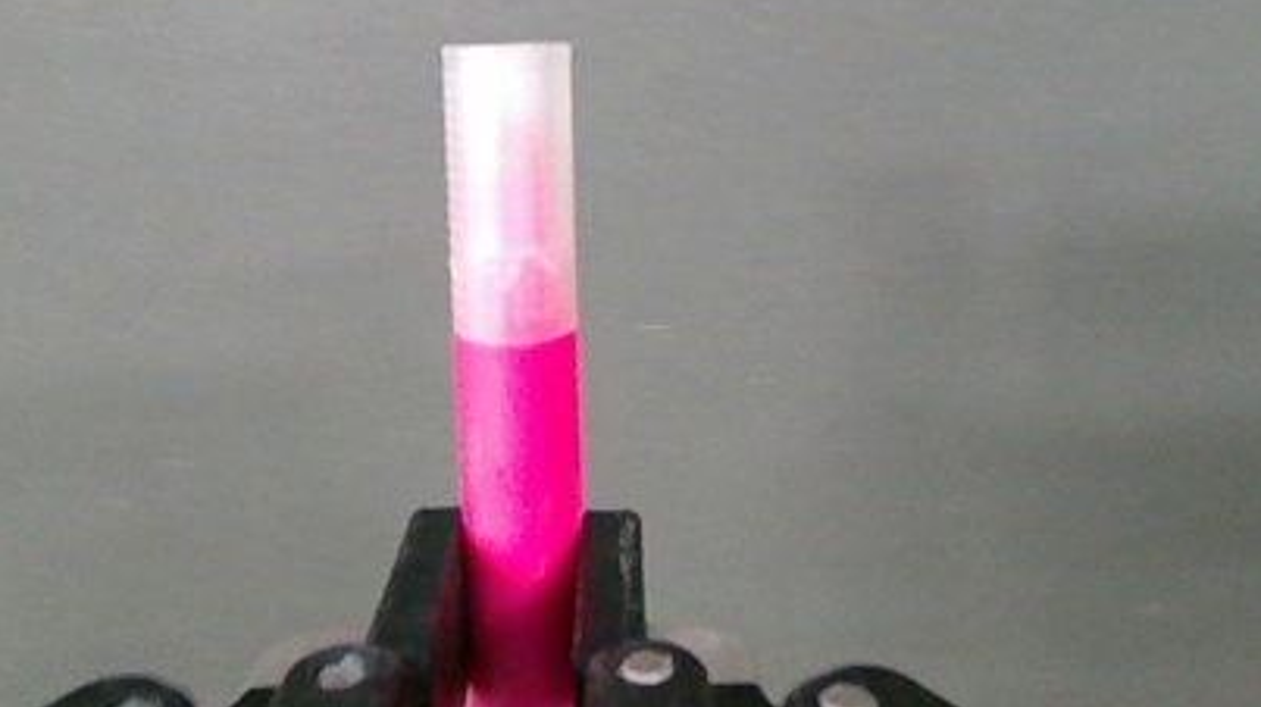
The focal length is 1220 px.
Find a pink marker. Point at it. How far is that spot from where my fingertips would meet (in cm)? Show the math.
Where the fingertips would meet: pixel (527, 634), depth ≈ 16.4 cm
Pink marker: pixel (508, 98), depth ≈ 13.4 cm
Ahead = object depth − fingertip depth = 13.4 − 16.4 = -3.0 cm
Right of the fingertips ≈ 0.0 cm
Down from the fingertips ≈ -7.1 cm
Distance = √(ahead² + right² + down²) = √((-3.0)² + 0.0² + (-7.1)²) = 7.7 cm
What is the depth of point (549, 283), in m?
0.137
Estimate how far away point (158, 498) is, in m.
0.385
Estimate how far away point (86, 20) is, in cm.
36.5
